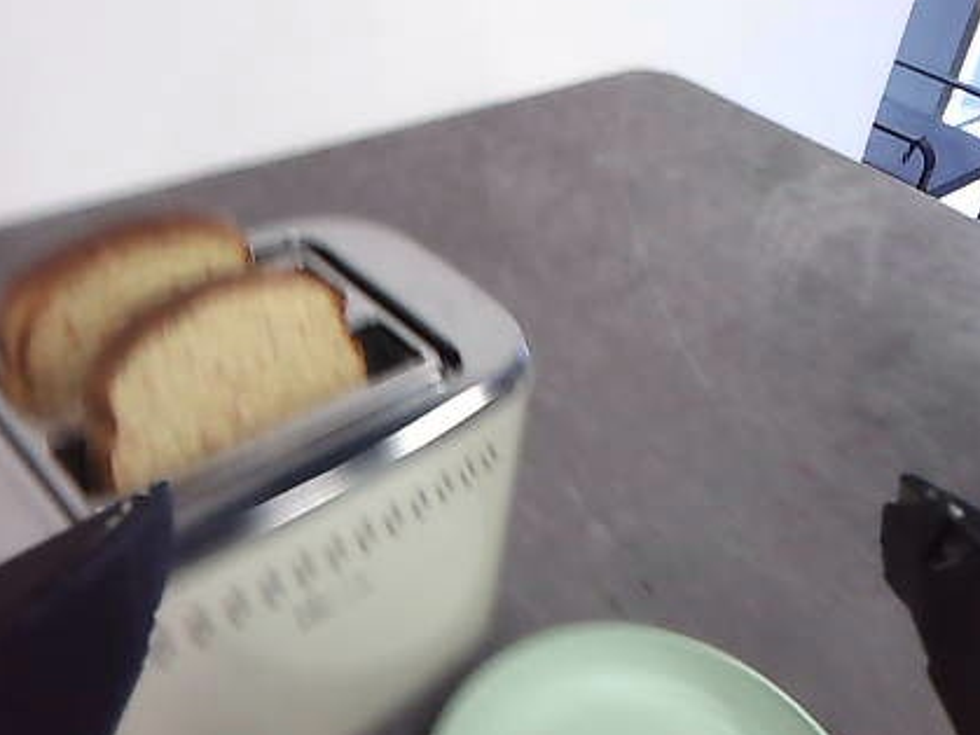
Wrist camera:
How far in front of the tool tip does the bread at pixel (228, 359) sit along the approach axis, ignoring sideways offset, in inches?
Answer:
Roughly 9.2 inches ahead of the tips.
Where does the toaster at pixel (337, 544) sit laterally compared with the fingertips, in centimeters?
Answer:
Looks like 7.1 centimeters left.
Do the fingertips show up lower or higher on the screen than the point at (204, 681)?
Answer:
The fingertips are higher in the image.
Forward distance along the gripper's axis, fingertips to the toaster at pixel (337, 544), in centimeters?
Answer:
21.6 centimeters ahead.
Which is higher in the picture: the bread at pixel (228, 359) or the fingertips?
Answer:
The bread at pixel (228, 359) is higher in the picture.
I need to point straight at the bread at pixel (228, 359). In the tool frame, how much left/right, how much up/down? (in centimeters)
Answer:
You'd move 10.9 centimeters left and 8.1 centimeters down.
